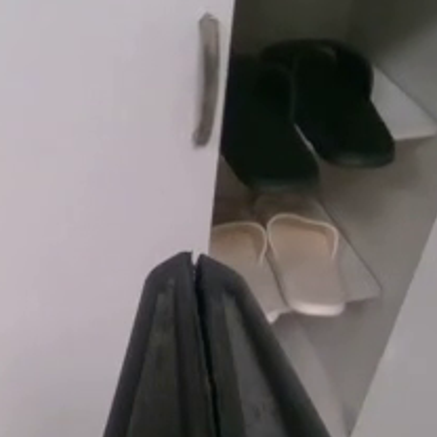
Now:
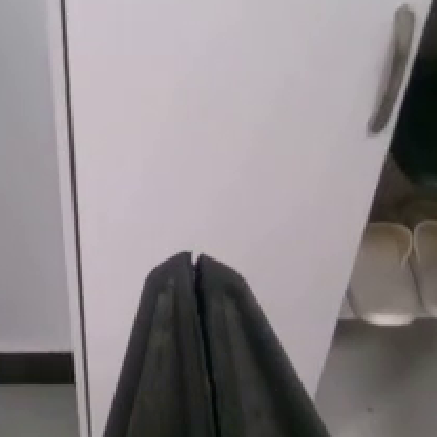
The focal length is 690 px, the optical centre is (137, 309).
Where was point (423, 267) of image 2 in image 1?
[280, 262]
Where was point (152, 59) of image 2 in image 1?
out of view
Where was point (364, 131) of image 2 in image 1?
[189, 143]
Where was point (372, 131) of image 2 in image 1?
[198, 143]
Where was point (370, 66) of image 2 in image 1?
[183, 78]
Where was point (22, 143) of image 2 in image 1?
out of view
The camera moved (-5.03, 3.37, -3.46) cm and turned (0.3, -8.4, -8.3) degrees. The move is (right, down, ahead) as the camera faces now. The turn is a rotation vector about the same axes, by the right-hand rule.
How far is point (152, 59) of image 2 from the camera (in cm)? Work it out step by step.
Same point in image 1: out of view, so can't triangulate
Depth ≈ 53.7 cm
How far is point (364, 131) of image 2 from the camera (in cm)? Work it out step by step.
Same point in image 1: (189, 143)
Lens distortion: small
Corrected for the turn = (189, 143) rotated by (-0.3, 8.4, 8.3) degrees = (316, 160)
Shift in x = 316 − 364 = -48 px
Pixels from centre = 316 − 137 = 179 px
Depth = (focal length × move right − pixels from centre × move ahead) ÷ shift = (690 × (-5.03) − 179 × (-3.46)) ÷ (-48) = (-3470.7 − (-619.34)) ÷ (-48) = -2851.36 ÷ (-48) = 59.4 cm
